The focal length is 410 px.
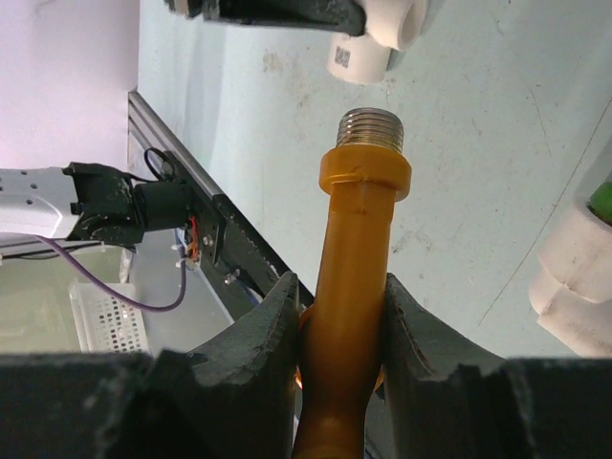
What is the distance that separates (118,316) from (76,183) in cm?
47.1

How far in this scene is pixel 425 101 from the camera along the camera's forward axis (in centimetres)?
24.4

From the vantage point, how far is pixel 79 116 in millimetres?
735

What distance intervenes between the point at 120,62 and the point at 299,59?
510 mm

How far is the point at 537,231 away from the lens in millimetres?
198

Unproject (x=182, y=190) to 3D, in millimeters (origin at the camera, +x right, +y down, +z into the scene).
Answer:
(-158, -50, 545)

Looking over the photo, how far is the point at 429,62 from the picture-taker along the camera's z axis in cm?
23.7

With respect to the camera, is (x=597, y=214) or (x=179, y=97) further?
(x=179, y=97)

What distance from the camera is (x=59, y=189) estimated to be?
45.0 cm

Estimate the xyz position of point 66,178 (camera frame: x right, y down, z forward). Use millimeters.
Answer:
(-254, -55, 461)

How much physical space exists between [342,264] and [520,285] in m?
0.147

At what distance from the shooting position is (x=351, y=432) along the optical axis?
0.099m

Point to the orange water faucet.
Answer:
(355,249)

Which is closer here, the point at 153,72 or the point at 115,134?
the point at 153,72

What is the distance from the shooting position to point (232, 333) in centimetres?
9.2

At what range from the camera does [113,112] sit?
760 millimetres

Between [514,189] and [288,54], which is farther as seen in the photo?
[288,54]

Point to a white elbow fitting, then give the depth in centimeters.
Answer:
[595, 277], 14.8 centimeters

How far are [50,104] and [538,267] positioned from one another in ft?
2.512
